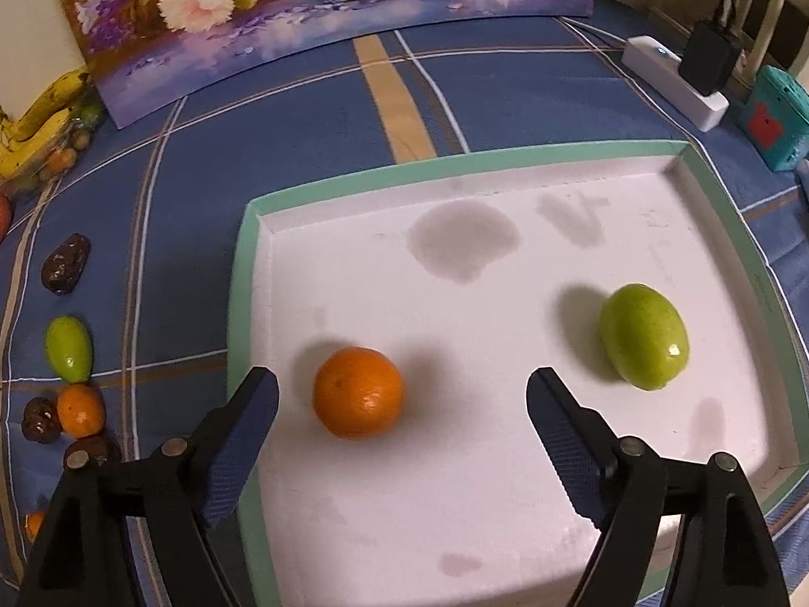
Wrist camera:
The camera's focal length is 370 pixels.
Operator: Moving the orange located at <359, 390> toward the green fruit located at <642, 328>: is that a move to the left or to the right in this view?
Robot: right
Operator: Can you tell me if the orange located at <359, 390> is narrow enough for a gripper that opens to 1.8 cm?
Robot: no
